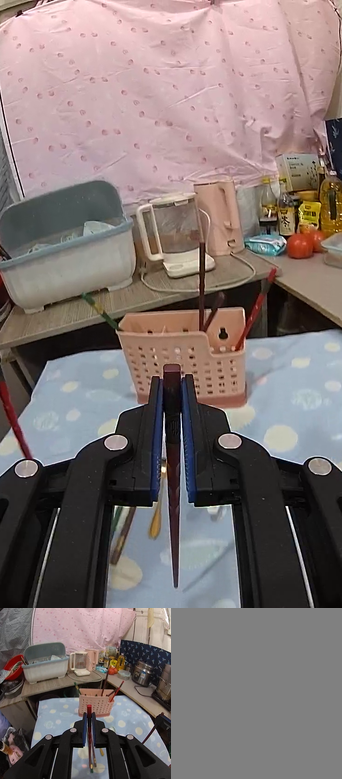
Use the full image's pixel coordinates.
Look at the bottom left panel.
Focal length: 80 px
Q: For the red chopstick at 89,711 and pixel 23,676, which is farther from the camera?
A: Pixel 23,676.
Q: What is the Euclidean distance between the pink perforated plastic holder at 95,705 and pixel 114,678 (mm)? No need to be exact.
A: 571 millimeters.
Q: Which has more distance from the camera: pixel 49,671 or pixel 80,701?
A: Pixel 49,671.
Q: Could you estimate how far the blue dotted tablecloth at 57,713 is from the camera (mm)? No need to be exact.
A: 445 millimeters.
